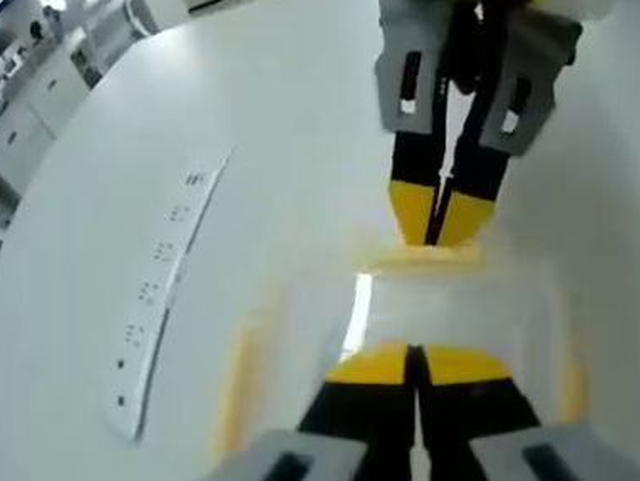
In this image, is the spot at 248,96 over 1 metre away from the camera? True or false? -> False.
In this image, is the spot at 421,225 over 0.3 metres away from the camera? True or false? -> False.
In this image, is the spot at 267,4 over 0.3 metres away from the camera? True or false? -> True.
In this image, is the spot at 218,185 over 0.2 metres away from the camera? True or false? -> True.
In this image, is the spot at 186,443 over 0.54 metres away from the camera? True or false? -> False.
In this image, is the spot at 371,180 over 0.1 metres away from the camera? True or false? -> True.
